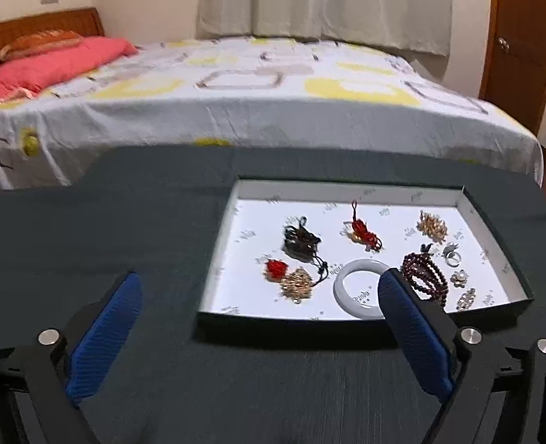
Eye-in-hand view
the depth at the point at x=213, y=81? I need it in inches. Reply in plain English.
The point at x=213, y=81 lies at roughly 28.3 inches from the camera.

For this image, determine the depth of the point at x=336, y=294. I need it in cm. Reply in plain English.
Measured from the camera, the point at x=336, y=294 is 27.7 centimeters away.

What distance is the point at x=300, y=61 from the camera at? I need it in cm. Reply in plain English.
The range from the camera to the point at x=300, y=61 is 97.9 centimeters.

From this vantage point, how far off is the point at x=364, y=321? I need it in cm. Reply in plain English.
The depth of the point at x=364, y=321 is 21.7 centimeters.

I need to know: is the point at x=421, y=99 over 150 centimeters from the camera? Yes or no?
no

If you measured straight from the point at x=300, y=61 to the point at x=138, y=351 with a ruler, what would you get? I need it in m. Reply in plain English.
distance from the point at x=300, y=61 to the point at x=138, y=351 is roughly 1.043 meters

